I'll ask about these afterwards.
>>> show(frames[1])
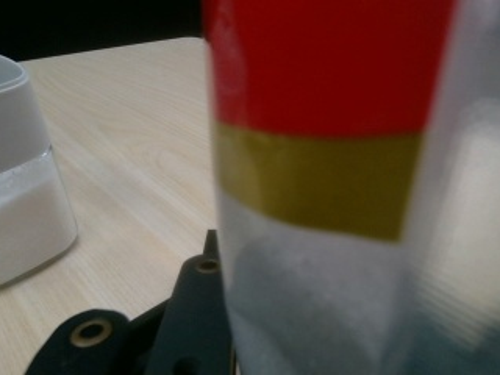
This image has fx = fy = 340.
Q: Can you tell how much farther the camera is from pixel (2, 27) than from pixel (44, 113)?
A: ~30.5cm
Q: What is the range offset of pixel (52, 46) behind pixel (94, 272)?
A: ~54.7cm
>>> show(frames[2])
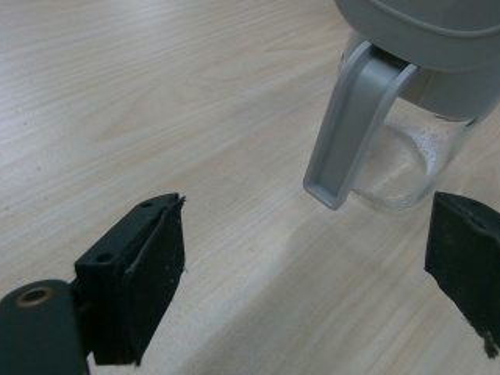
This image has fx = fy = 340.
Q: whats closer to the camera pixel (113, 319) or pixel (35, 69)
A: pixel (113, 319)
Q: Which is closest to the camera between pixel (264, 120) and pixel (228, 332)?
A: pixel (228, 332)
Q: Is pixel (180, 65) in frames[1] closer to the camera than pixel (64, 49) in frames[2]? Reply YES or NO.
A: NO
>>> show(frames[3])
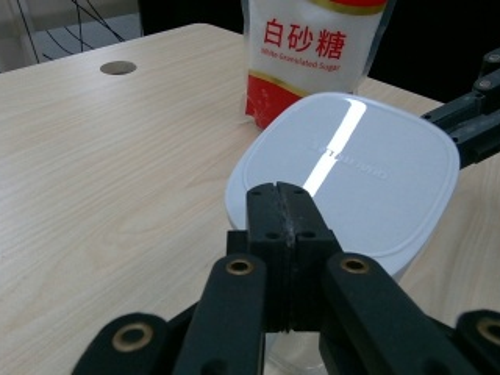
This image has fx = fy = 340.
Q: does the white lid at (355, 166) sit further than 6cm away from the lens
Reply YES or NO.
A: YES
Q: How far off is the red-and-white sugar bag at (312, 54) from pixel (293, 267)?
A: ~25.1cm
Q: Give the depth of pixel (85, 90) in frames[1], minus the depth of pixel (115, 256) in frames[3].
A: 18.3cm
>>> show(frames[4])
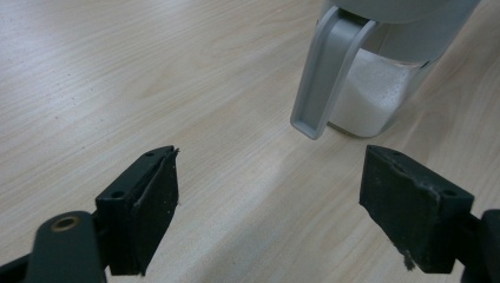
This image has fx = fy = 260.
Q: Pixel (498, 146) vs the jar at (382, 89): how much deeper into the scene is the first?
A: ~3.4cm
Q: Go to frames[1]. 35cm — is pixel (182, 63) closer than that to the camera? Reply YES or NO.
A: NO
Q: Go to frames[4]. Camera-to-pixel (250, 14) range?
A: ~30.2cm
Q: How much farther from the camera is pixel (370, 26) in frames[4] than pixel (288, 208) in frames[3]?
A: 2.2cm
